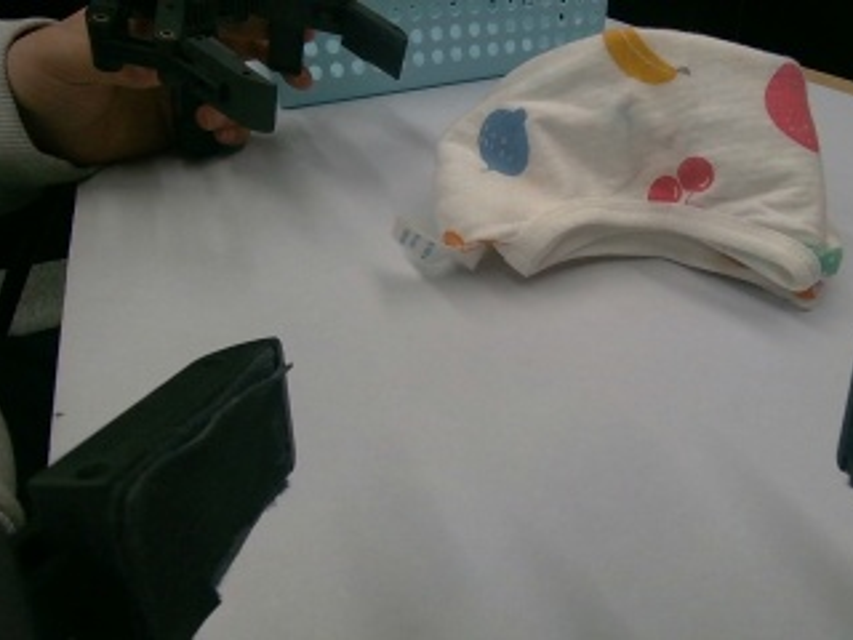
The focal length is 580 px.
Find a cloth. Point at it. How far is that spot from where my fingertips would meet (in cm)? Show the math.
Where the fingertips would meet: at (562, 353), depth ≈ 11.2 cm
Cloth: at (646, 161), depth ≈ 23.4 cm
Ahead = object depth − fingertip depth = 23.4 − 11.2 = 12.2 cm
Right of the fingertips ≈ 4.4 cm
Down from the fingertips ≈ -7.0 cm
Total distance = √(ahead² + right² + down²) = √(12.2² + 4.4² + (-7.0)²) = 14.7 cm
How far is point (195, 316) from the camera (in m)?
0.218
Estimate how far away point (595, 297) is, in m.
0.232
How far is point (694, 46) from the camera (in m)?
0.223
